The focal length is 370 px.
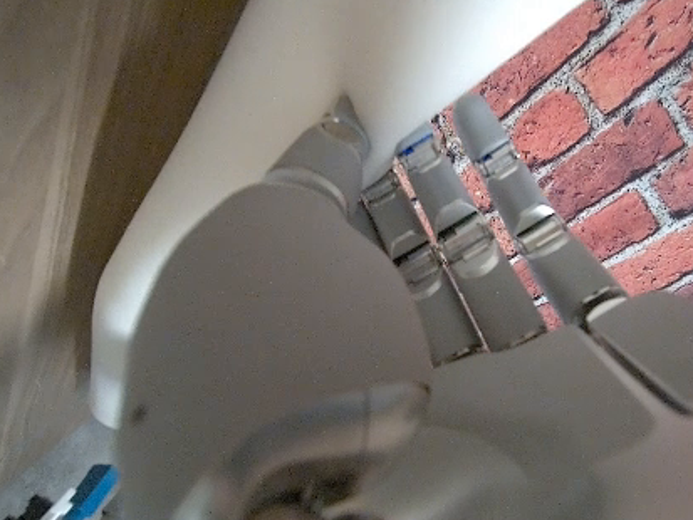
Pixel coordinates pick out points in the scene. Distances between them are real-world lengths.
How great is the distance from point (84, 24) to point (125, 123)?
0.06 m

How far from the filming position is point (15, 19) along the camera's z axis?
0.12 m

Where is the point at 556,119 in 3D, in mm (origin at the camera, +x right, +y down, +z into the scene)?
(228, -140, 373)

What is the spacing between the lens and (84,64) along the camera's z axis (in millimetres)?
151

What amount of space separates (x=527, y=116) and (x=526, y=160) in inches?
1.75

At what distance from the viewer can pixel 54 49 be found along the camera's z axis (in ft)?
0.46

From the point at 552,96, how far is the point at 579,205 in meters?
0.12

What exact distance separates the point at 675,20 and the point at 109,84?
43.2 cm

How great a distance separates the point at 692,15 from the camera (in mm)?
289

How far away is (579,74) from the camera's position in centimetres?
34.6

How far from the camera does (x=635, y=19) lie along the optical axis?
1.013 feet

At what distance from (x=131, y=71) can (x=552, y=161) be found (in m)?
0.39

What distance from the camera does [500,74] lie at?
1.251 ft

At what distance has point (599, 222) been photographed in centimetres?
39.7

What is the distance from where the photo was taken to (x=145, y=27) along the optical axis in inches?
6.19

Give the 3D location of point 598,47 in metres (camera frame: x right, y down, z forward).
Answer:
(0.247, -0.191, 0.331)

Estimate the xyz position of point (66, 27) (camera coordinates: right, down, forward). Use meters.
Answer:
(-0.085, -0.067, 0.135)
